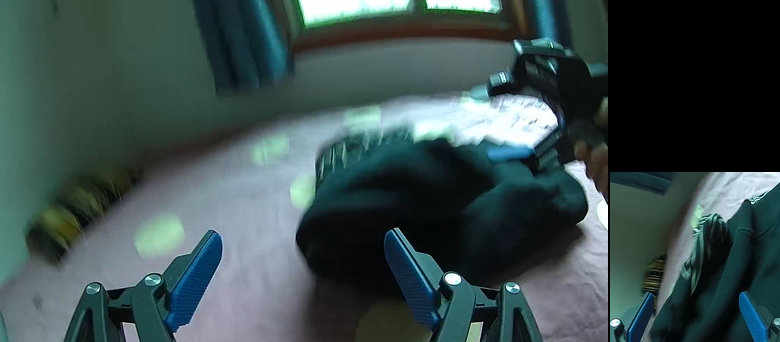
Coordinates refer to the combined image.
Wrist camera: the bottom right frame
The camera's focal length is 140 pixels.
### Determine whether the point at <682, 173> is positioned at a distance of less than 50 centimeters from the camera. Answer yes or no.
No

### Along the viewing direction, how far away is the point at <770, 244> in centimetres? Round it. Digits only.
17

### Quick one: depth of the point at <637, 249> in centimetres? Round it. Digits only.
119

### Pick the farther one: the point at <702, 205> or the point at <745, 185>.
point at <702, 205>

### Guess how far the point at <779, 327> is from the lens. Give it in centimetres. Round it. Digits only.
6

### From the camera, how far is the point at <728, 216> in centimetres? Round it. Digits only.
32

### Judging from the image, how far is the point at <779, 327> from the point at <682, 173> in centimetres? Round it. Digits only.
77

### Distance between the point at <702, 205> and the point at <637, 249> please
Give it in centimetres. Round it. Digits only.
91

